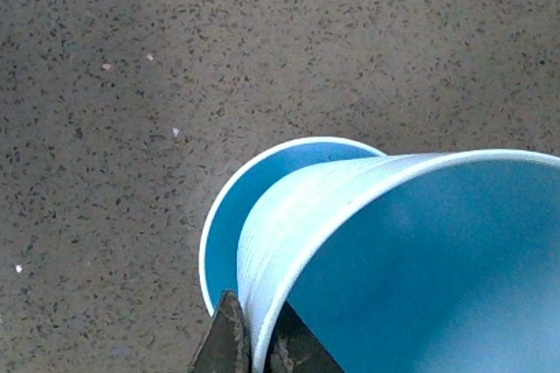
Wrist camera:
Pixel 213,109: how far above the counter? 0.0 cm
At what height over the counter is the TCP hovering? 14.0 cm
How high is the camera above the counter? 24.0 cm
